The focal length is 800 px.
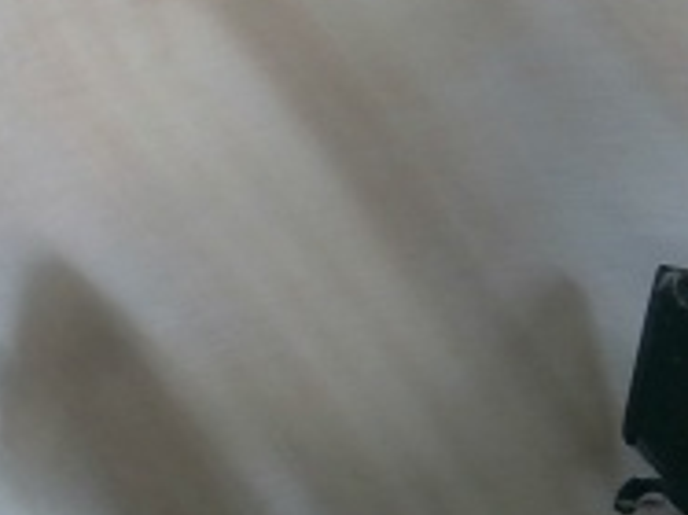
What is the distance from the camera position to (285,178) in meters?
0.11

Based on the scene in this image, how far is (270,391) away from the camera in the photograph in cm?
10.9

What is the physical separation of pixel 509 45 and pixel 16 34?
0.07m

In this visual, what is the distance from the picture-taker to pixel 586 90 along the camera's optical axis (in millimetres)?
115

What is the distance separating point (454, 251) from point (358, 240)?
13 mm

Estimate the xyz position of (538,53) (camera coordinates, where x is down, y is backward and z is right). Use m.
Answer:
(-0.028, -0.115, 0.026)

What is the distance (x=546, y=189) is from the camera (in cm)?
11.4

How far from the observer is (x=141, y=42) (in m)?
0.11

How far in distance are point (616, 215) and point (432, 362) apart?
3.2cm

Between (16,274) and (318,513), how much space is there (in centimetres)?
5.3

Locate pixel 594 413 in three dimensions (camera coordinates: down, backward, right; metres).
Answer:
(0.021, -0.113, 0.033)

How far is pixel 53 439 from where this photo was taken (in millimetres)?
106

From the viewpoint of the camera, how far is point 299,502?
10.9cm

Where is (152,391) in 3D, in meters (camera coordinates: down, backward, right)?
(0.018, -0.107, -0.026)

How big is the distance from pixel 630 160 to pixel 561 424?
0.04m

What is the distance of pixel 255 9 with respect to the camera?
111mm

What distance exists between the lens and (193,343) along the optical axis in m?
0.11

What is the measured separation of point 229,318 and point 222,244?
10 millimetres
